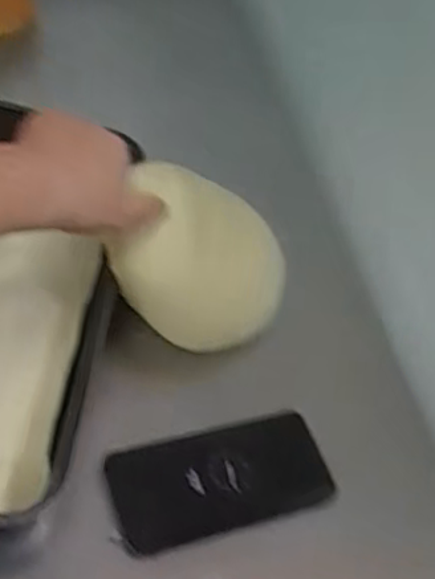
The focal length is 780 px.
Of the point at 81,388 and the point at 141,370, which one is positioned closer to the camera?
the point at 81,388

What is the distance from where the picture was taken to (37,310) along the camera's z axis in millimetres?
628

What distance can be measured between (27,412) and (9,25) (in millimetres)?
484

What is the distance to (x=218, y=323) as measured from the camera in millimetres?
636

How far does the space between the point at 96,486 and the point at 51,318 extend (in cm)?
14.8

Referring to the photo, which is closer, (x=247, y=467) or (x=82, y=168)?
(x=82, y=168)

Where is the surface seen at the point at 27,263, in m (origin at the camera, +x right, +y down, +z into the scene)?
(-0.160, -0.022, 0.660)

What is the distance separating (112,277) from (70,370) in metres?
0.082

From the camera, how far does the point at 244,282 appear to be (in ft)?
2.035

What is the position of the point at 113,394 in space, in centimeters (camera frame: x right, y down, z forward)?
(-8.6, 8.7, 64.2)

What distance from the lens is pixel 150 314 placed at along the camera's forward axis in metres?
0.639

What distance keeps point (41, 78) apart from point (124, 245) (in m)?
0.355

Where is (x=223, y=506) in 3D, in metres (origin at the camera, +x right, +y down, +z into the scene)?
(0.005, 0.157, 0.556)

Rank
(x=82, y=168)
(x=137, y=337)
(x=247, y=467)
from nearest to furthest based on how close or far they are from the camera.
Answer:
(x=82, y=168)
(x=247, y=467)
(x=137, y=337)

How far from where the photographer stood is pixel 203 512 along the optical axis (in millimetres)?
552

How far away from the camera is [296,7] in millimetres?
1245

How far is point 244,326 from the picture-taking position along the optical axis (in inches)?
25.14

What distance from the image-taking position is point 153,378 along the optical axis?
650mm

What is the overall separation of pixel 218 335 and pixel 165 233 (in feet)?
0.325

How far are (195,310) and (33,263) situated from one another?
0.478 feet

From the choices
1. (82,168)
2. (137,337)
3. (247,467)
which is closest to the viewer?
(82,168)

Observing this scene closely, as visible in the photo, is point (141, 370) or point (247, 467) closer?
point (247, 467)

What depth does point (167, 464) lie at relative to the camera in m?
0.570
